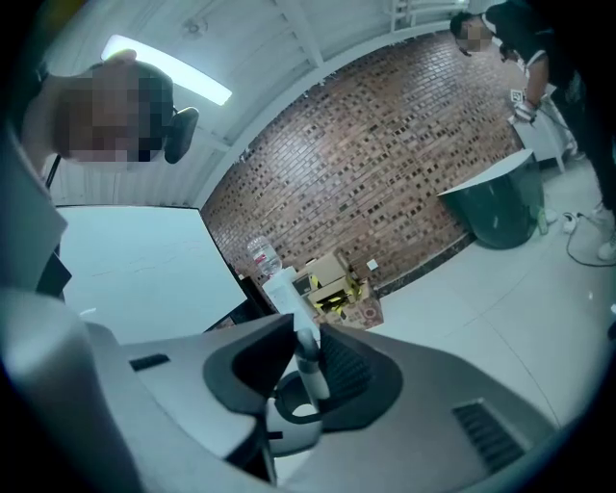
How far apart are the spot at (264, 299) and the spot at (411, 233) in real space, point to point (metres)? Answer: It comes to 2.042 m.
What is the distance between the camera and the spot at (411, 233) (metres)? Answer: It's about 1.256 m away.
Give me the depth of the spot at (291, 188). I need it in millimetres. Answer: The camera is 1583 mm from the spot at (291, 188).
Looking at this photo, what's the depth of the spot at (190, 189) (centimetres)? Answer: About 207.9 cm from the camera.
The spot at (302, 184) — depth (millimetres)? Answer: Somewhere near 1532 mm.
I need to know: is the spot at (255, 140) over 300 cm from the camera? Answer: no
